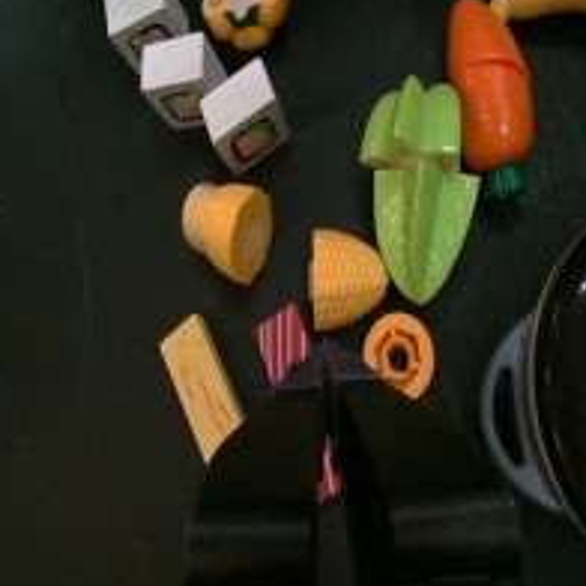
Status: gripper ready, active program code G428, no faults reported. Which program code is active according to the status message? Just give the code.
G428

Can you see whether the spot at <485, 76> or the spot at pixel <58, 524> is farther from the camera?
The spot at pixel <58, 524>

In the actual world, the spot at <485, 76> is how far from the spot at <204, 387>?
18 centimeters

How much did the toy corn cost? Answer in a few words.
Can't tell from the photo.

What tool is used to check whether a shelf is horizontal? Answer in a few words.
A spirit level.

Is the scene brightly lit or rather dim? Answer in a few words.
Rather dim.

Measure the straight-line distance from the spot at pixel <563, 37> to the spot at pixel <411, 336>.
15 centimeters

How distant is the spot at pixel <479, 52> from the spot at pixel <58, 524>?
30 centimeters

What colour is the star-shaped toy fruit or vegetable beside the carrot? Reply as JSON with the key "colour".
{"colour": "green"}

